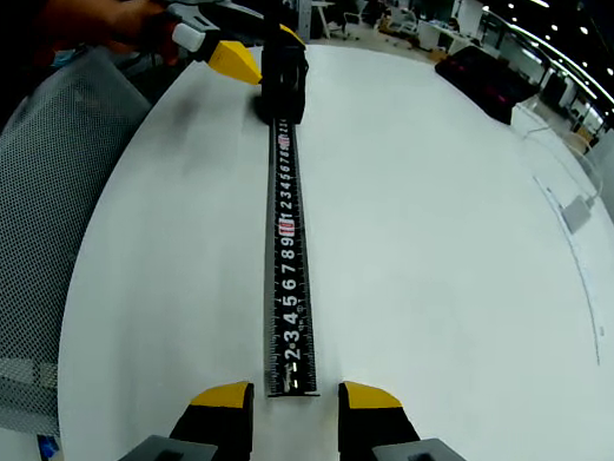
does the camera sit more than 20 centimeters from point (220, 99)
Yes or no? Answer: Yes.
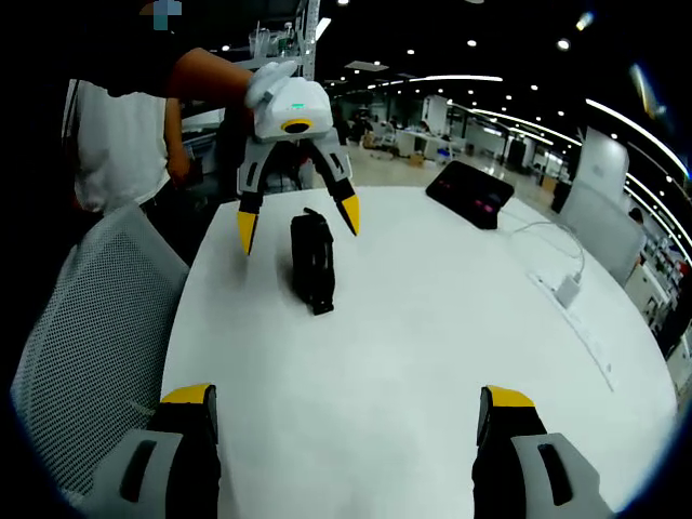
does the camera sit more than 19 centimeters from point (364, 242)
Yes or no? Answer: Yes.
